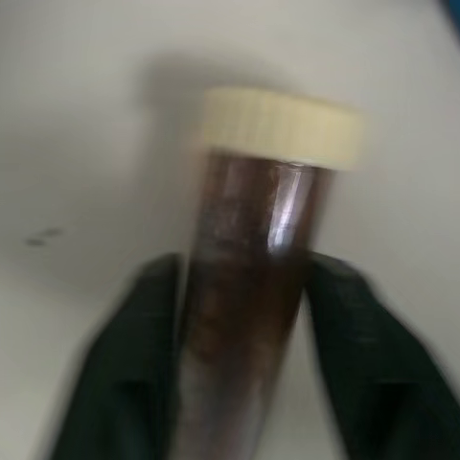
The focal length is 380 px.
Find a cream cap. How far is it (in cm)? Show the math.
Pixel: (252, 122)
Edges: (276, 160), (287, 95)
Size in the image = √((287 − 276)² + (160 − 95)²) = 66 px
Physical size ≈ 1.3 cm
Depth = focal length × physical size ÷ size in the image = 380 × 1.3 ÷ 66 = 7.5 cm
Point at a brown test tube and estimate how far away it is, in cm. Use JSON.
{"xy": [275, 146], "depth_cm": 7.6}
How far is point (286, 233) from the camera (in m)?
0.081
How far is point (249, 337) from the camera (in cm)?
8.6
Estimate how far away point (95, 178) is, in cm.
9.8
